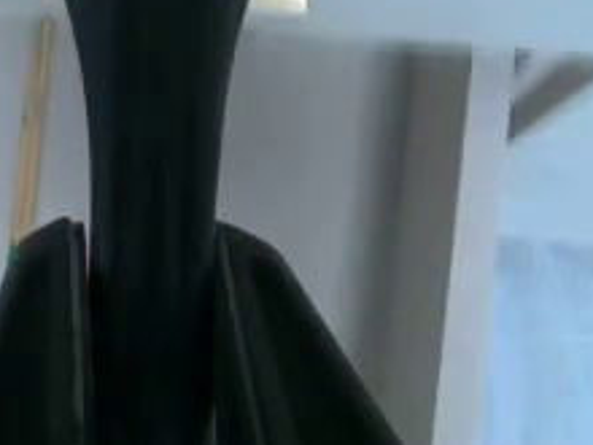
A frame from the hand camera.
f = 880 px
Q1. What's the camera depth reading for point (553, 265)? Round it. Don't use digits.
A1. eighty-nine centimetres

Q2. Distance from point (535, 430) to point (562, 273)? Round it. Don't use digits.
A2. fifteen centimetres

Q3. Point (562, 273) nearer to the lens than point (448, 300)? Return a boolean.
A3. false

Q4. From the camera, how far is point (535, 430)? Round it. Don't use digits.
A4. eighty-eight centimetres

Q5. Which one is more in the foreground, point (373, 303) or point (467, 22)?
A5. point (467, 22)

Q6. Say the depth of point (508, 1). Round it. Don't use digits.
A6. thirty-three centimetres

Q7. Can you estimate how far point (508, 1) is from point (553, 265)? Round it. Don't use digits.
A7. sixty centimetres

